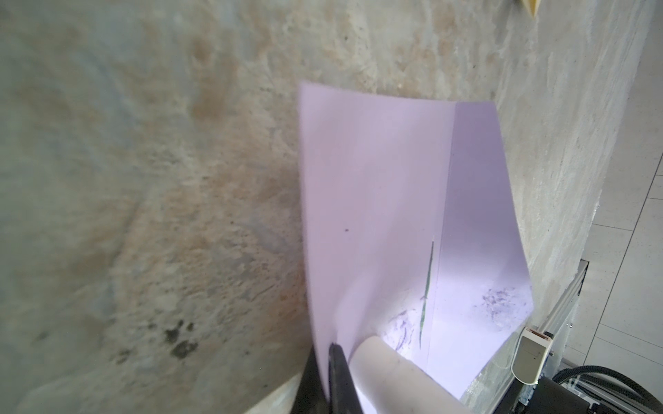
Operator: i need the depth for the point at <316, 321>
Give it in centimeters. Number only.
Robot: 8.9
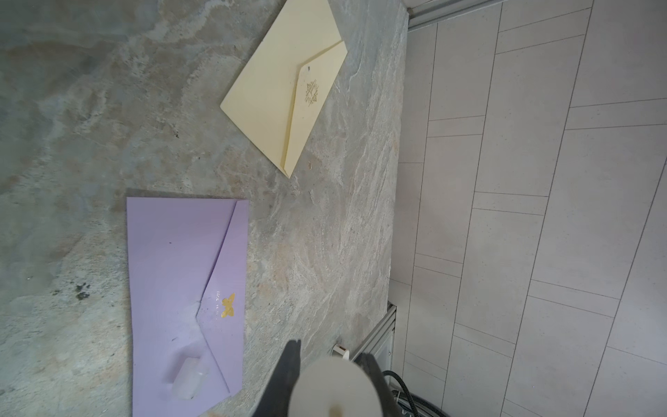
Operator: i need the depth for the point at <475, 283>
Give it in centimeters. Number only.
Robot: 59.3
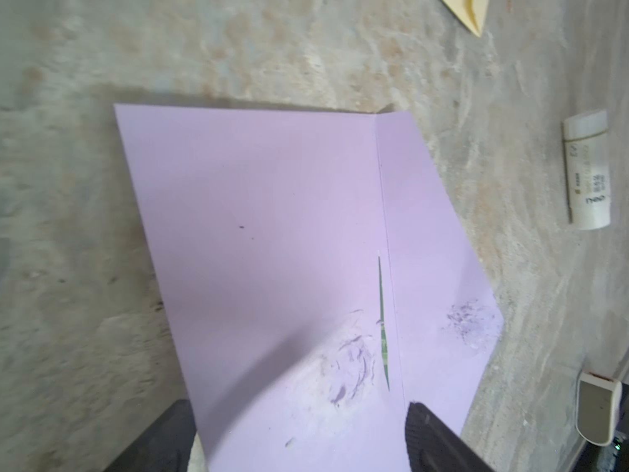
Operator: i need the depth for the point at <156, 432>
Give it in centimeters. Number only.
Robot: 6.9
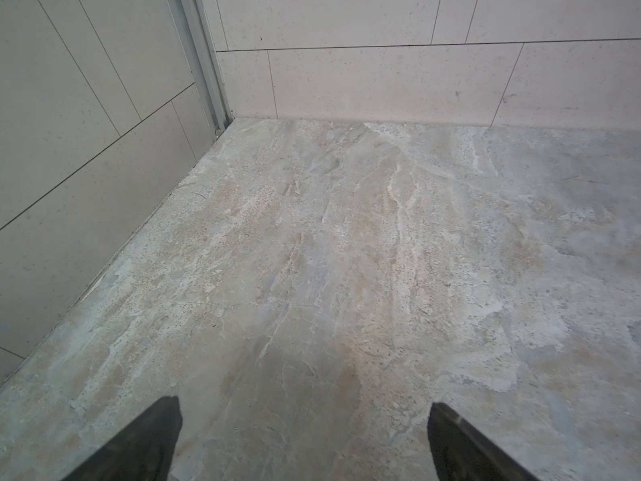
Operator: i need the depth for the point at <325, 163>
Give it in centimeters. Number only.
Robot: 32.3
